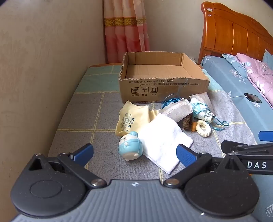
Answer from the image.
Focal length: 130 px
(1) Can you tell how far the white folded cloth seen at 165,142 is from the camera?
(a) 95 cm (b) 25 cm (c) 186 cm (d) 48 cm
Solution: b
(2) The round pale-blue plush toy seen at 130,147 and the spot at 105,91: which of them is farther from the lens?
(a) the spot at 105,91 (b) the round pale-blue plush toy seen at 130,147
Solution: a
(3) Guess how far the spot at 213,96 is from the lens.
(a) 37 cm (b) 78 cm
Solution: a
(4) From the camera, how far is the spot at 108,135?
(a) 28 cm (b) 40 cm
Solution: a
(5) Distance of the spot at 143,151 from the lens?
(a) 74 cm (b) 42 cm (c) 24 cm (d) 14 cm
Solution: c
